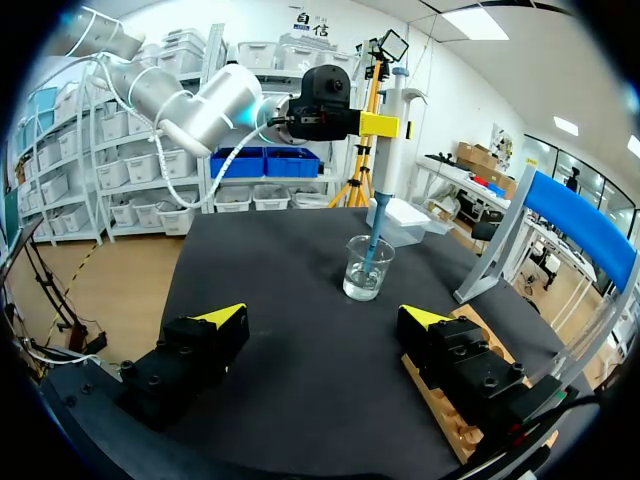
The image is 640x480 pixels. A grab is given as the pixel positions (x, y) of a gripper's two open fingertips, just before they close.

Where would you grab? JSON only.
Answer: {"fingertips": [[363, 228], [386, 235]]}

